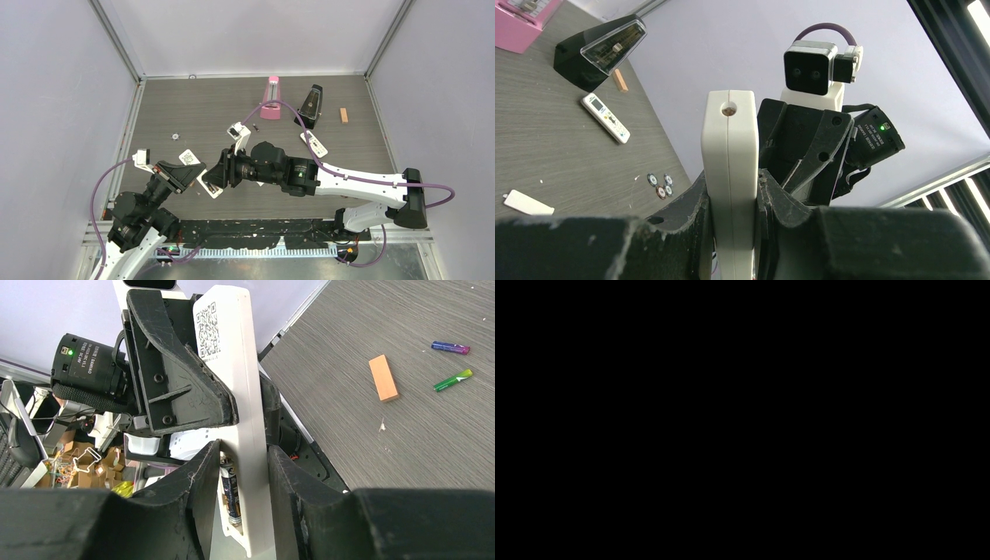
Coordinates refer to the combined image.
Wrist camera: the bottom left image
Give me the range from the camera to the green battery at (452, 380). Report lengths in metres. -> 0.333 m.
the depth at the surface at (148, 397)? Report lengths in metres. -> 0.173 m.
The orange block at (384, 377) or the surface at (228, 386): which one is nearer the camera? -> The surface at (228, 386).
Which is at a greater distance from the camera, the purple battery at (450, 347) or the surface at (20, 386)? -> The surface at (20, 386).
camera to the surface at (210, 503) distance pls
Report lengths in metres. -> 0.111 m.
